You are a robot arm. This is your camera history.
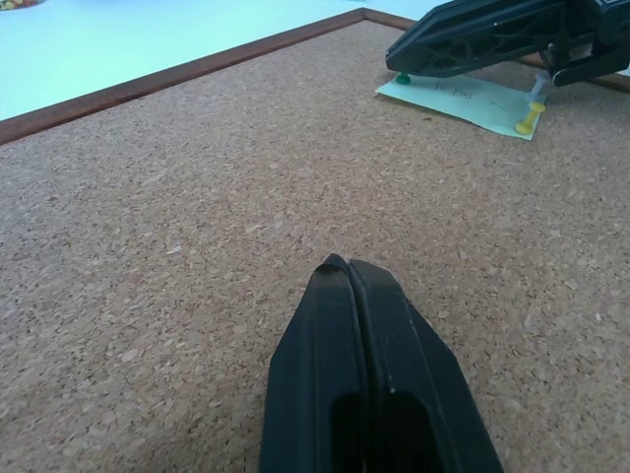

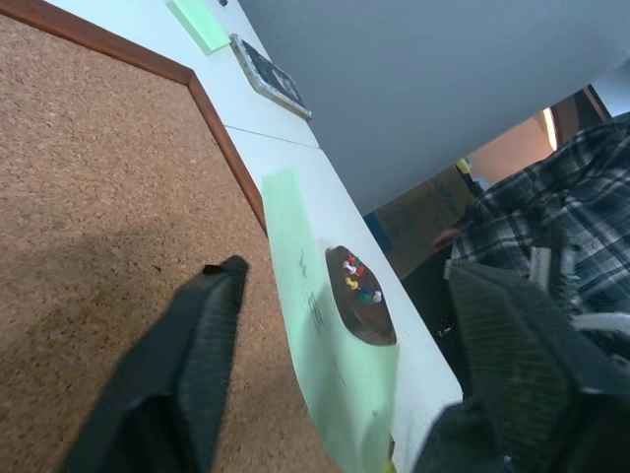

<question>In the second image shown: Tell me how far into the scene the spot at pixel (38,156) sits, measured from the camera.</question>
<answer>Approx. 0.139 m.</answer>
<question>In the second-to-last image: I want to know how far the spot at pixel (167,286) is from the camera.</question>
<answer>Approx. 0.114 m.</answer>
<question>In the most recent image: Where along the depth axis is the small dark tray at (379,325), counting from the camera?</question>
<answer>Approx. 0.358 m.</answer>
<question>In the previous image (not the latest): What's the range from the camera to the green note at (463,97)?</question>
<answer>Approx. 0.200 m.</answer>
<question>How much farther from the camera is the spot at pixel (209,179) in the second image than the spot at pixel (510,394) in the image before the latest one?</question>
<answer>0.140 m.</answer>
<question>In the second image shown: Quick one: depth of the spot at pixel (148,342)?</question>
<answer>Approx. 0.068 m.</answer>
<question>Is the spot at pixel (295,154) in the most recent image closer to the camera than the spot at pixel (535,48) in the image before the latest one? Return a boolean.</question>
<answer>False</answer>
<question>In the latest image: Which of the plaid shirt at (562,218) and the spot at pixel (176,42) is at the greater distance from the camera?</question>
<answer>The plaid shirt at (562,218).</answer>
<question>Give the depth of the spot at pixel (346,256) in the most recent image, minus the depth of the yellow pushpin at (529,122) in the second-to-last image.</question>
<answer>0.210 m.</answer>
